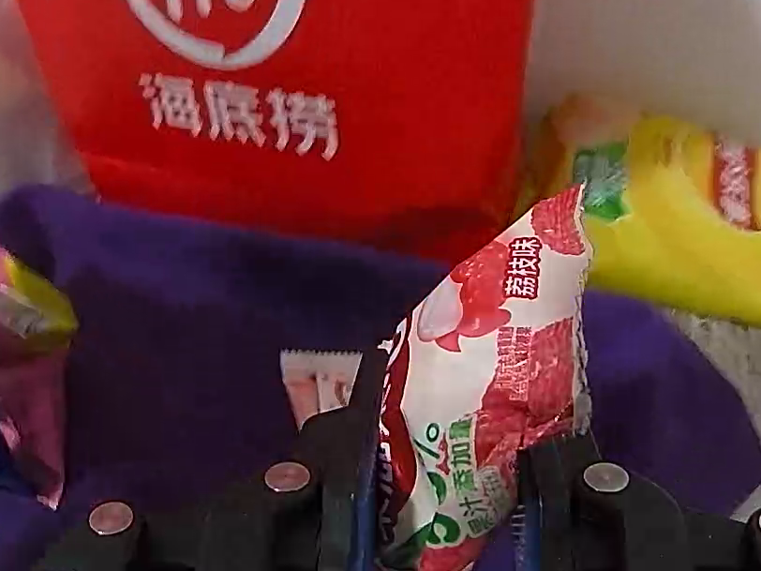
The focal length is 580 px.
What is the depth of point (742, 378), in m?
0.234
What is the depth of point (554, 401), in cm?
8.2
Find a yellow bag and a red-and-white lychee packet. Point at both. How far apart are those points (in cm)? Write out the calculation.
Yellow bag: pixel (703, 223), depth ≈ 24.6 cm
Red-and-white lychee packet: pixel (484, 376), depth ≈ 8.3 cm
Difference in the image plane ≈ 11.4 cm
Depth difference = 24.6 - 8.3 = 16.3 cm
Total distance = √(difference in the image plane² + depth difference²) = √(11.4² + 16.3²) = 19.9 cm
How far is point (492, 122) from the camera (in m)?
0.193
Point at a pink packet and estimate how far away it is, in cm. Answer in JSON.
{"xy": [0, 329], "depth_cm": 17.0}
